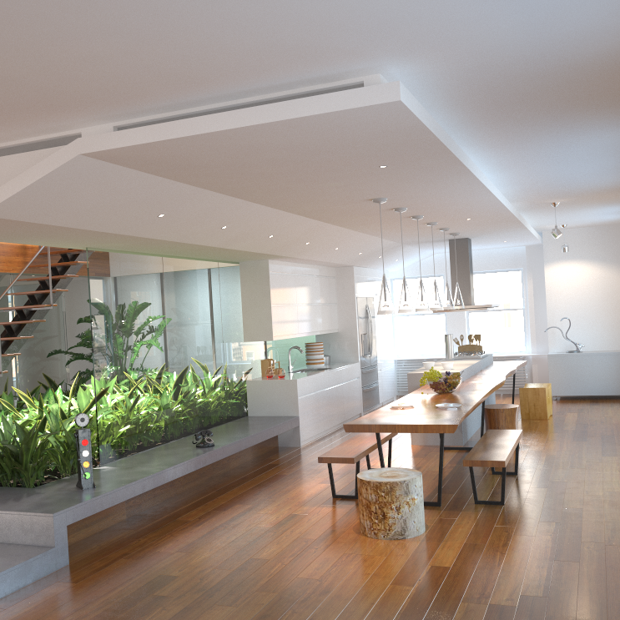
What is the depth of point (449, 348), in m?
10.212
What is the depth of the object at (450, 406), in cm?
641.6
